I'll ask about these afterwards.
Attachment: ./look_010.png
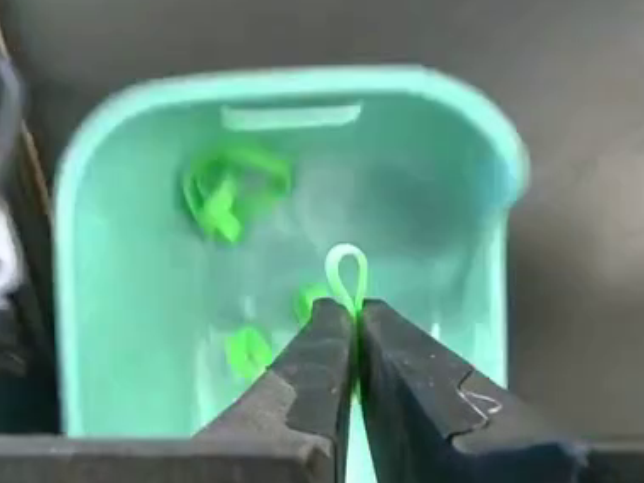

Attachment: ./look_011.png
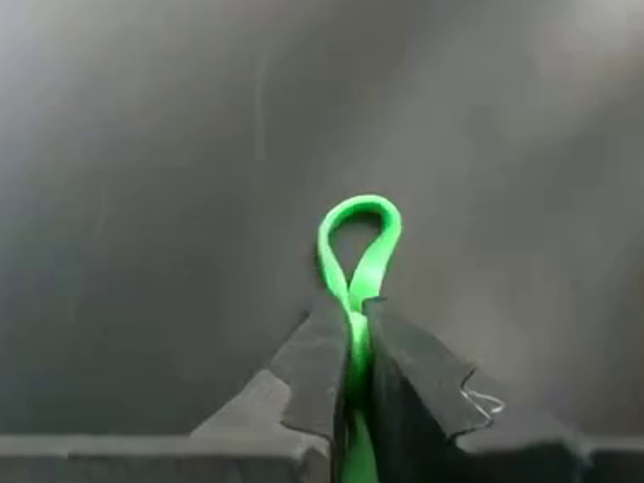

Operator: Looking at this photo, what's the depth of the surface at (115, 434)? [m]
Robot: 0.095 m.
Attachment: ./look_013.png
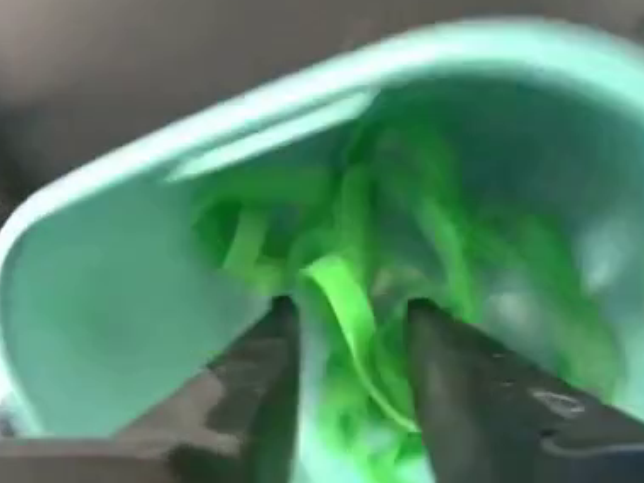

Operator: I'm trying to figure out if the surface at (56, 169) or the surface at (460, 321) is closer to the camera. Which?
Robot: The surface at (460, 321).
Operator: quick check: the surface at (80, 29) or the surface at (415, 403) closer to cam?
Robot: The surface at (415, 403).
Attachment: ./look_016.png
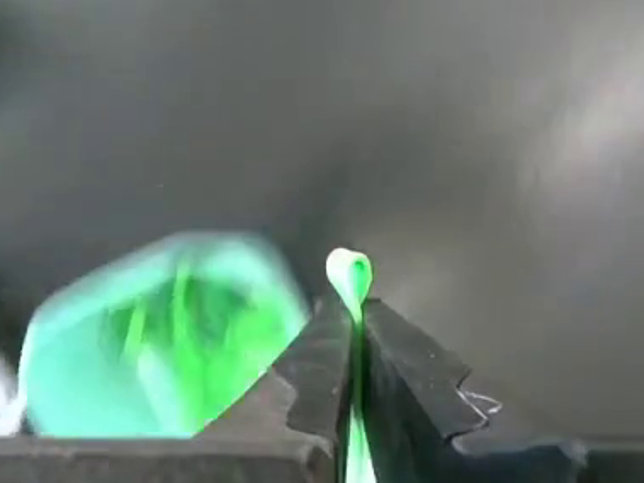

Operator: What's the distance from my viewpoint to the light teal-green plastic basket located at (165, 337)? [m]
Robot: 0.237 m.
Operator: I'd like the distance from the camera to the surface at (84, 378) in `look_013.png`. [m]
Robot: 0.096 m.
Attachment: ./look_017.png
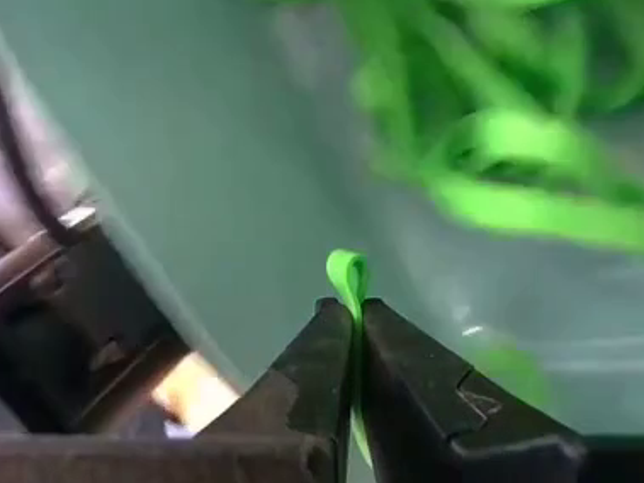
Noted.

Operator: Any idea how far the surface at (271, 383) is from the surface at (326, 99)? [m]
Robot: 0.071 m.
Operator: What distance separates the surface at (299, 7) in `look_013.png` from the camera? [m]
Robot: 0.110 m.
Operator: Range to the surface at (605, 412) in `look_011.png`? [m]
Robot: 0.109 m.
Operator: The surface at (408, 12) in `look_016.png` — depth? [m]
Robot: 0.210 m.
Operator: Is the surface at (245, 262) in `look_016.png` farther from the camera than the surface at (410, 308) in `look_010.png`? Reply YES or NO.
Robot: YES.
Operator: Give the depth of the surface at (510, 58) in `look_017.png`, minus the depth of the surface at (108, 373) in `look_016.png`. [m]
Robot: -0.150 m.
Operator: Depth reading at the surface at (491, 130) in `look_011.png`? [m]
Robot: 0.126 m.
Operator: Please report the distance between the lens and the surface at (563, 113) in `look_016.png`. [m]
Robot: 0.209 m.
